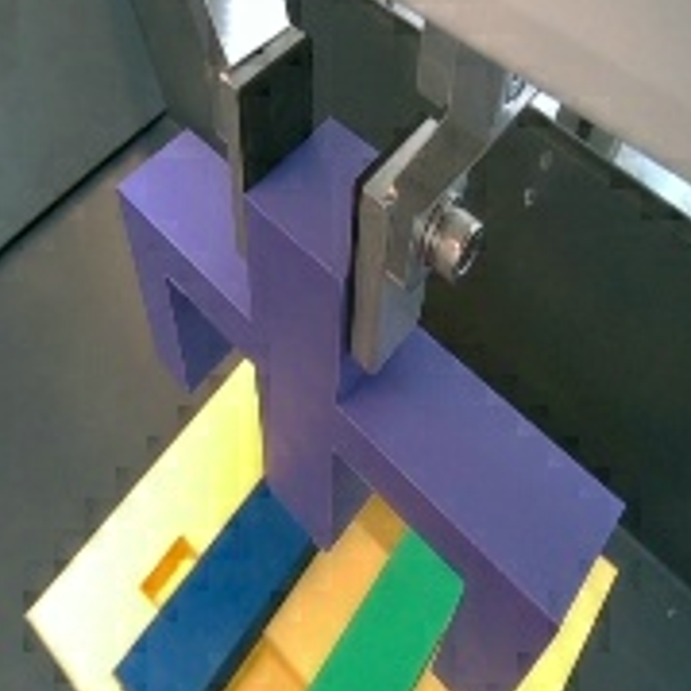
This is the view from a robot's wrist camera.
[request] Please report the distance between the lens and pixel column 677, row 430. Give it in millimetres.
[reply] Approximately 373 mm.
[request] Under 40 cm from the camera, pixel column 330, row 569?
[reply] Yes.
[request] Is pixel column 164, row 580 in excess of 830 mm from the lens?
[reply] No.
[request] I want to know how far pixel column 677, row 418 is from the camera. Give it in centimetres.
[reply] Approximately 37.0 cm.
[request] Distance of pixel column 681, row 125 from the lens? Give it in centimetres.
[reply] Approximately 6.7 cm.
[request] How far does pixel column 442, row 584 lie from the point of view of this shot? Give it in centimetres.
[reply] Approximately 30.3 cm.
